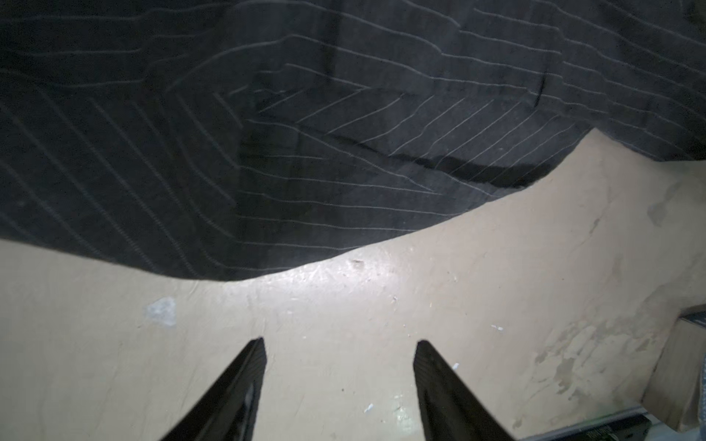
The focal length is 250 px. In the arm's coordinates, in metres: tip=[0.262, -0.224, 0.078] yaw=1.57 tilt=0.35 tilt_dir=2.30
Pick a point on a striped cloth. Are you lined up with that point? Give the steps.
Striped cloth: pixel (317, 135)
Spot straight below the gripper: (308, 274)
Gap right in the image ≈ 0.006 m
Gap up in the image ≈ 0.079 m
Image right, in the arm's axes = (cos(yaw), sin(yaw)) = (cos(1.57), sin(1.57)) = (0.001, 1.000)
Image up, in the arm's axes = (-sin(yaw), cos(yaw)) = (-1.000, 0.001)
Move = gap right × image right + gap up × image up = 0.006 × (0.001, 1.000) + 0.079 × (-1.000, 0.001) = (-0.079, 0.006) m
Goal = tip + move = (0.262, -0.224) + (-0.079, 0.006) = (0.183, -0.218) m
Length of the move = √((-0.079)² + 0.006²) = 0.079 m
Lined up (within 0.02 m)? 0.079 ≥ 0.02, so no
